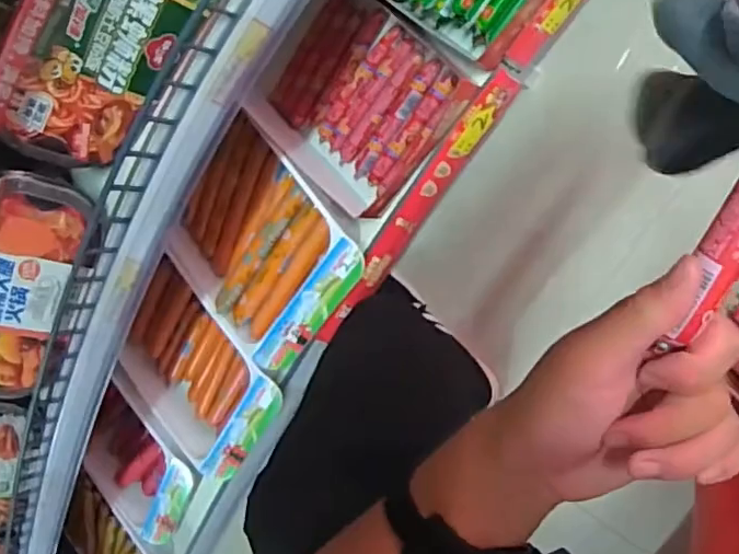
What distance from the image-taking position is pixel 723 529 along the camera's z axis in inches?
25.31

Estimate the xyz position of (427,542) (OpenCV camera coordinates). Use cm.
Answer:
(2.1, 13.2, 31.9)

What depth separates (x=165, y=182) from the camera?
521mm

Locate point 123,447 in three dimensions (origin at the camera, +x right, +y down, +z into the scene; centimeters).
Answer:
(-45.9, 30.2, 112.7)

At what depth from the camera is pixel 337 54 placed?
80.7 centimetres

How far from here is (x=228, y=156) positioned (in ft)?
2.88

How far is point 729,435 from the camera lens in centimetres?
25.1

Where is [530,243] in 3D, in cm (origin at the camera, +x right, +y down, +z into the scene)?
(22.3, -4.7, 91.5)

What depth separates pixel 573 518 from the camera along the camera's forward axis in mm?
888

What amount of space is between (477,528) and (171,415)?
74.4cm

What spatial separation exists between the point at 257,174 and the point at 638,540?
0.72 m

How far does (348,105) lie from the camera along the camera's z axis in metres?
0.80

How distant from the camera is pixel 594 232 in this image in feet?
2.83

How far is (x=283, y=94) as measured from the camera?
0.84 meters
